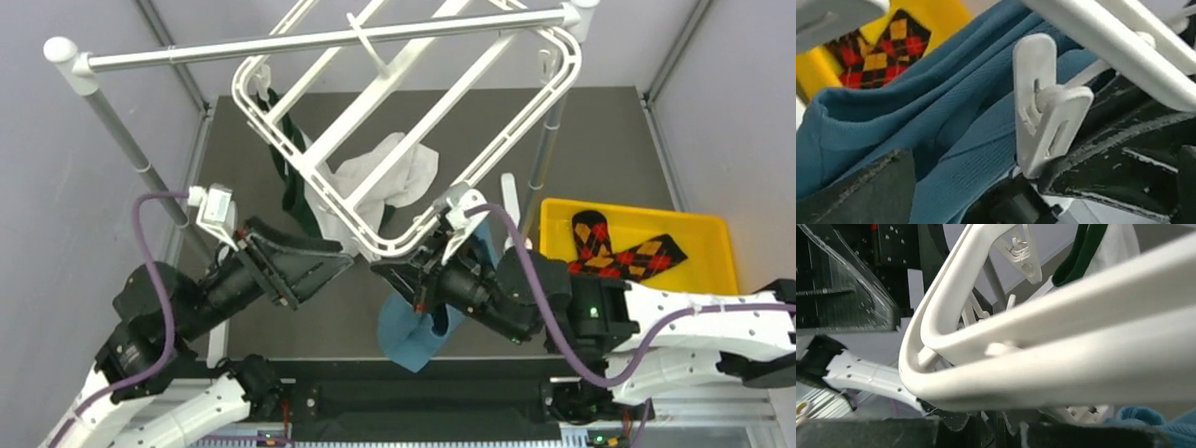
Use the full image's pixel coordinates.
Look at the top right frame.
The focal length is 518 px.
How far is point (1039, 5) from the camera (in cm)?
13.0
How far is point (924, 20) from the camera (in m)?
0.912
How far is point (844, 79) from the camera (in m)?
0.664
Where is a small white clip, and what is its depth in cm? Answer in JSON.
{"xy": [1046, 107], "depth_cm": 16.7}
